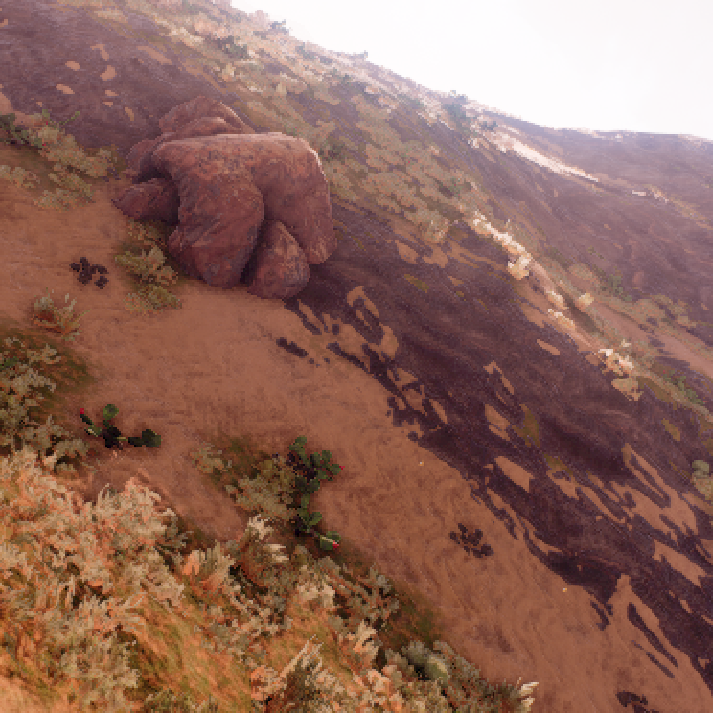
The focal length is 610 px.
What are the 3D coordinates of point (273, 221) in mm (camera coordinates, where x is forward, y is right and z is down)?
(11574, -1648, -2613)

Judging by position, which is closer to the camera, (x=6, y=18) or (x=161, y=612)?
(x=161, y=612)

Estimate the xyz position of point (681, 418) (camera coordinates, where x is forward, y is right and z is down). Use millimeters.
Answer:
(13915, 6749, 1275)

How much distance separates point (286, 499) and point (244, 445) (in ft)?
3.03

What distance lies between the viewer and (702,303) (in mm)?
23031

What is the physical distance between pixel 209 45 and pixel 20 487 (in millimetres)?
16681

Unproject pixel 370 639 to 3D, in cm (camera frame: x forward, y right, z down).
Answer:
(625, 10, 279)

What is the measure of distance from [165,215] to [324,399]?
4875mm

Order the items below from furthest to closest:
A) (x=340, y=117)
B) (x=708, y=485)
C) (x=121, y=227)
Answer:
1. (x=340, y=117)
2. (x=708, y=485)
3. (x=121, y=227)

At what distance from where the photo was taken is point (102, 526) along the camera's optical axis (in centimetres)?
495

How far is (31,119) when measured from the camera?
11674 mm

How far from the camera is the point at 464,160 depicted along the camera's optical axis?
2251 cm

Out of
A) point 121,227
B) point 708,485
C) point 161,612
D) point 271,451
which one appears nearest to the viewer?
point 161,612

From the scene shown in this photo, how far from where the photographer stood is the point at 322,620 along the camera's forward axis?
600cm

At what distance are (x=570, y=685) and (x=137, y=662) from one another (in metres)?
5.93

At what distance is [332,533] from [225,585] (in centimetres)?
186

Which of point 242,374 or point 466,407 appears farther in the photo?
point 466,407

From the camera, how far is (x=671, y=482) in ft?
41.2

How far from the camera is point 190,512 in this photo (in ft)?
19.7

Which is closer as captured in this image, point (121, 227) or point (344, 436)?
point (344, 436)

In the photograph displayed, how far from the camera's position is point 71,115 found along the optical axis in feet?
41.2

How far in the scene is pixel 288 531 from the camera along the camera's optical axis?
6824mm

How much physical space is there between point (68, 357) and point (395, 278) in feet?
25.4
